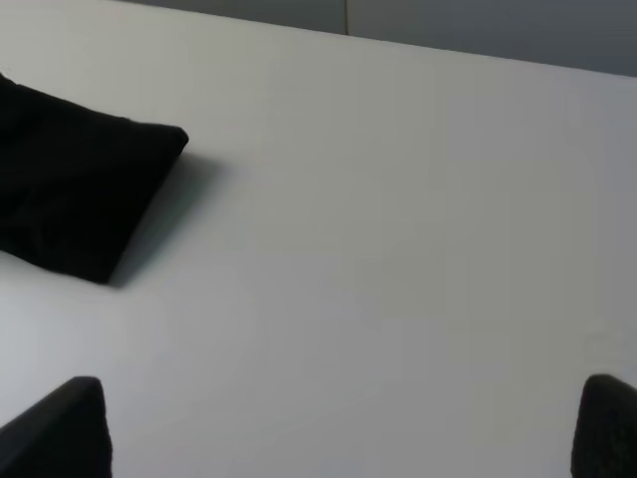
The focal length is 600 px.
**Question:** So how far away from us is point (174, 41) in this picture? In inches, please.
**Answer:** 25.4 inches.

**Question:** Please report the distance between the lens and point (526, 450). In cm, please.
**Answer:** 39.4 centimeters.

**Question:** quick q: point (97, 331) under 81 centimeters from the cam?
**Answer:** Yes.

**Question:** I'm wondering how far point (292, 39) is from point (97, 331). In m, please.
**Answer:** 0.360 meters.

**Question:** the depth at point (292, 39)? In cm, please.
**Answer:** 63.6 centimeters.

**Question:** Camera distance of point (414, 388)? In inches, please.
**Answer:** 16.6 inches.

